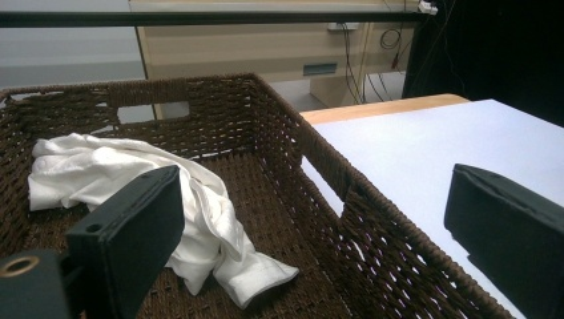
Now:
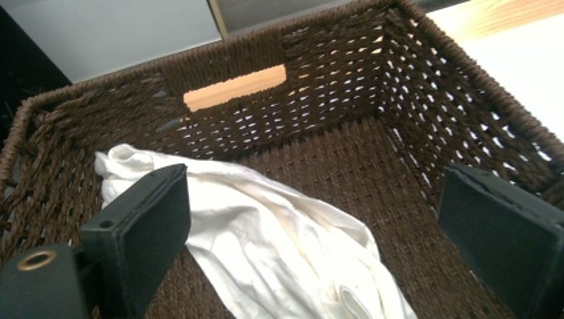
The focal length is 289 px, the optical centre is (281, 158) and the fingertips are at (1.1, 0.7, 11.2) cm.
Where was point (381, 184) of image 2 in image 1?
[247, 185]
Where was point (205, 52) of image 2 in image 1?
[138, 83]
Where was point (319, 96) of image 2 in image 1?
[212, 130]
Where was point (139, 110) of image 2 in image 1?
[83, 113]
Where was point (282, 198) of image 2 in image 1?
[172, 161]
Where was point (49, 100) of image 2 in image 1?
[23, 91]
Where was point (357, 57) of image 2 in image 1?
[234, 107]
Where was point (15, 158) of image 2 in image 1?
out of view
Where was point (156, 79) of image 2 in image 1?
[102, 92]
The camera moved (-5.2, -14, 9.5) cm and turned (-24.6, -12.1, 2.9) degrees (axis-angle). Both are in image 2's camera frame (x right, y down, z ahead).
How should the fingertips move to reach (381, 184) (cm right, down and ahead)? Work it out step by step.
Same point in image 1: (247, 185)
Lens distortion: small
Without the rotation = (247, 185) rotated by (24.6, 12.1, -2.9) degrees = (307, 57)
Shift in y = 57 - 184 = -127 px
Pixels from centre = 57 - 158 = -101 px
Depth = (focal length * move down - pixels from centre * move ahead) / shift = (289 * (-14) - (-101) * 9.5) / (-127) = (-4046 - (-959.5)) / (-127) = -3086.5 / (-127) = 24.3 cm
Right of the camera = (x - centre x) * depth / focal length = (381 - 281) * 24.3 / 289 = 8.4 cm
Down from the camera = (y - centre y) * depth / focal length = (184 - 158) * 24.3 / 289 = 2.2 cm
From the fingertips = (right, down, depth) - fingertips = (8.4, 2.2, 24.3) - (1.1, 0.7, 11.2) = (7.3, 1.5, 13.1) cm
Would the fingertips close on that exact spot? no
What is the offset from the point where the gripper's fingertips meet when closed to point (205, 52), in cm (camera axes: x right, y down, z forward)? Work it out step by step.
Same point in image 1: (138, 83)
Lens distortion: small
Without the rotation = (138, 83) rotated by (24.6, 12.1, -2.9) degrees = (178, -54)
Shift in y = -54 - 52 = -106 px
Pixels from centre = -54 - 158 = -212 px
Depth = (focal length * move down - pixels from centre * move ahead) / shift = (289 * (-14) - (-212) * 9.5) / (-106) = (-4046 - (-2014)) / (-106) = -2032 / (-106) = 19.2 cm
Right of the camera = (x - centre x) * depth / focal length = (205 - 281) * 19.2 / 289 = -5.0 cm
Down from the camera = (y - centre y) * depth / focal length = (52 - 158) * 19.2 / 289 = -7.0 cm
From the fingertips = (right, down, depth) - fingertips = (-5.0, -7.0, 19.2) - (1.1, 0.7, 11.2) = (-6.1, -7.7, 8.0) cm
Would the fingertips close on that exact spot? no
